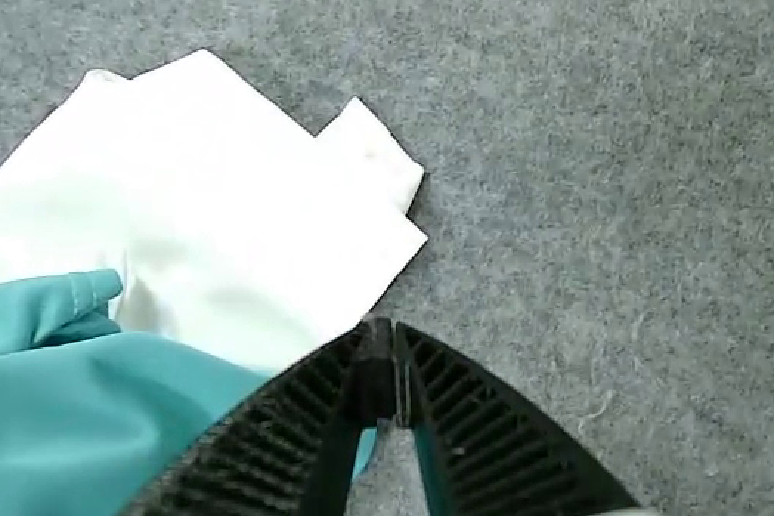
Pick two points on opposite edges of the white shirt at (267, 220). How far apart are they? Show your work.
True span ~ 14.1 cm
Endpoints: (13, 151), (410, 259)
Span in pixels = sqrt((410 - 13)**2 + (259 - 151)**2) = 411 px
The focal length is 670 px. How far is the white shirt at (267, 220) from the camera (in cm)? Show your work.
Depth = focal length * true span / span in pixels = 670 * 14.1 / 411 = 23.0 cm
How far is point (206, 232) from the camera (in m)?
0.233
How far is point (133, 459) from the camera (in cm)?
17.8
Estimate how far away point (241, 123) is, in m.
0.233
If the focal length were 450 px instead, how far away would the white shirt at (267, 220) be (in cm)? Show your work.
Depth = focal length * true span / span in pixels = 450 * 14.1 / 411 = 15.4 cm
